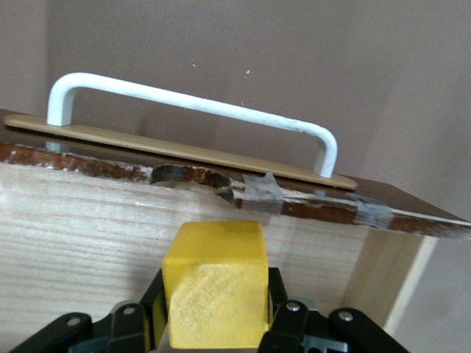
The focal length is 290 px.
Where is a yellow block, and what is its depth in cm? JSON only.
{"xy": [215, 268], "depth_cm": 13.3}
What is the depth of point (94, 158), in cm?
12.3
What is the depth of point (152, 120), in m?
0.300
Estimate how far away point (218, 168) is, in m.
0.147
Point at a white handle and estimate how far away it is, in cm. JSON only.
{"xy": [66, 86], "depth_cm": 14.3}
